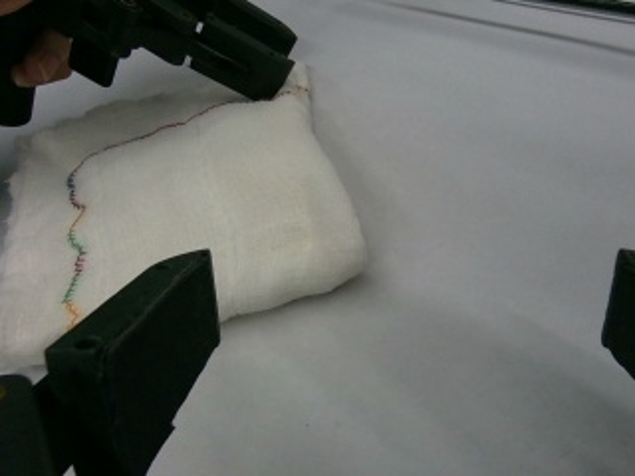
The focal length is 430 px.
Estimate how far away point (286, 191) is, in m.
0.160
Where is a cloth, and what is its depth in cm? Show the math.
Position in the image: (187, 171)
Edge pixels: (4, 251), (334, 171)
Size in pixels = sqrt((334 - 4)^2 + (251 - 171)^2) = 340 px
True size ≈ 13.9 cm
Distance from the camera = focal length * true size / size in pixels = 430 * 13.9 / 340 = 17.6 cm
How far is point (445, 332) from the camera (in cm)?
13.2
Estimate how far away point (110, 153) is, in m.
0.198
